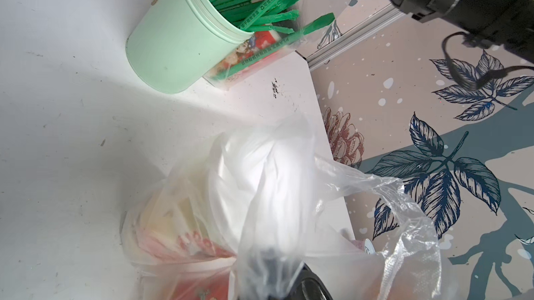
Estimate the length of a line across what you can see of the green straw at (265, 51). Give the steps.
Real size ≈ 21.9 cm
Edge pixels: (215, 78), (333, 16)
Size in pixels = sqrt((333 - 215)^2 + (78 - 16)^2) = 133 px
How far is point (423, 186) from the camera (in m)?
0.63
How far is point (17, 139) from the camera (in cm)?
20.5
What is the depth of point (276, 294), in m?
0.07
